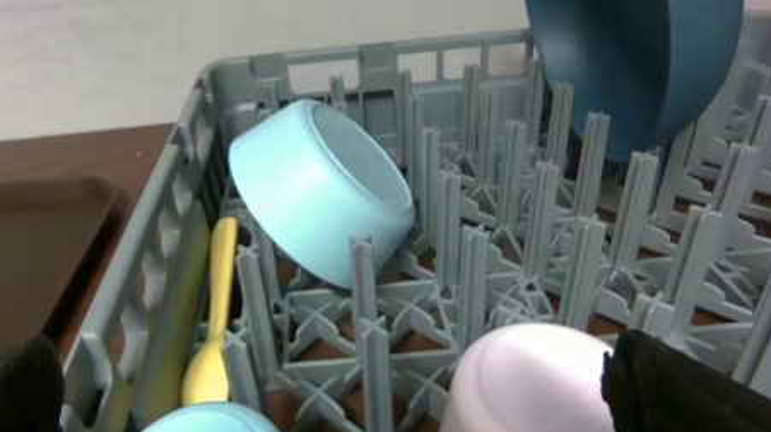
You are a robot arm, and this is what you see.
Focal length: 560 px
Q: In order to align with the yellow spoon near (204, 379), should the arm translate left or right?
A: I'm going with left.
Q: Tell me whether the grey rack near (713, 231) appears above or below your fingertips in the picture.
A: In the picture, the grey rack near (713, 231) is above the fingertips.
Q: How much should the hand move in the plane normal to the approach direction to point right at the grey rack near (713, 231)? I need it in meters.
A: Go 0.178 meters right and 0.055 meters down.
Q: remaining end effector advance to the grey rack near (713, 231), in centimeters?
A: The grey rack near (713, 231) is 14.9 centimeters ahead.
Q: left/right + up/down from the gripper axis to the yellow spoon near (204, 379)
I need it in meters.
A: Go 0.061 meters left and 0.136 meters down.
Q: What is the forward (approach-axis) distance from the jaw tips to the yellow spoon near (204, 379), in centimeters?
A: Estimated 14.0 centimeters.
